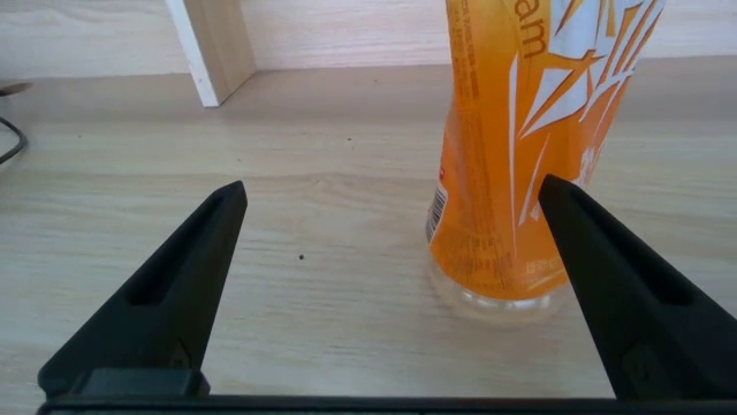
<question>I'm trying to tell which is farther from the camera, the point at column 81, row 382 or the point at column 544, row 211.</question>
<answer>That's the point at column 544, row 211.</answer>
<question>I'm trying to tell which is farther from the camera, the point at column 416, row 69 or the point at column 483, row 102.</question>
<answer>That's the point at column 416, row 69.</answer>
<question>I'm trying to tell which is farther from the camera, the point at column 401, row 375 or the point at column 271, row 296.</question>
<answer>That's the point at column 271, row 296.</answer>
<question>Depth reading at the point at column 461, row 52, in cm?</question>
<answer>11.5 cm, roughly.</answer>
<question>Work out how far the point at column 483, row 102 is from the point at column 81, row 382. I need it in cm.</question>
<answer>Straight line: 11.9 cm.</answer>
